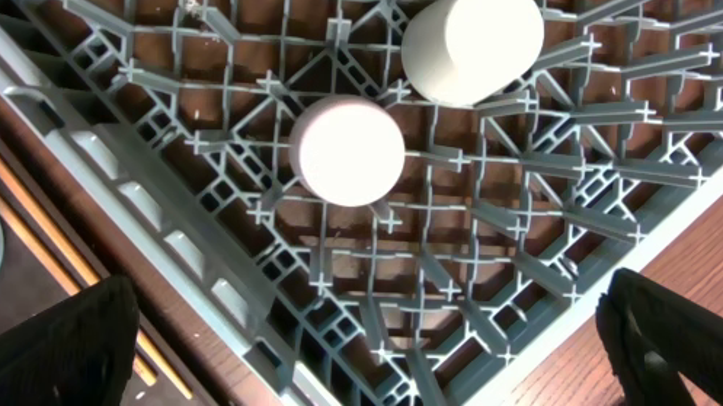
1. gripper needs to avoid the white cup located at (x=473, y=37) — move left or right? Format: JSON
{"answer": "left"}
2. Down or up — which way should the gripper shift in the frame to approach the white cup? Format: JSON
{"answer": "up"}
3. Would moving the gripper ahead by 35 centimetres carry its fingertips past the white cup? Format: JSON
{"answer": true}
